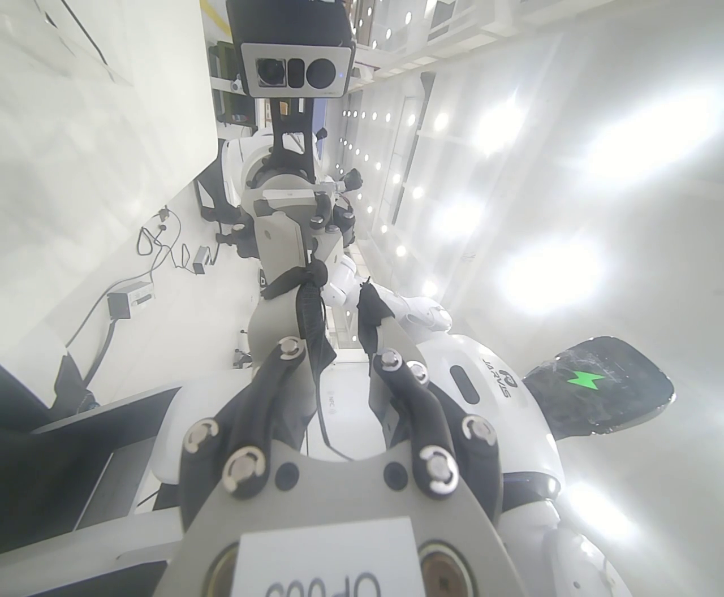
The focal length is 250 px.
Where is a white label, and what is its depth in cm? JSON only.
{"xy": [370, 558], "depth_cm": 4.8}
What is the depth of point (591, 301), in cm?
316.4
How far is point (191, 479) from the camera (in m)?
0.063
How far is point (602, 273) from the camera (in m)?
3.058
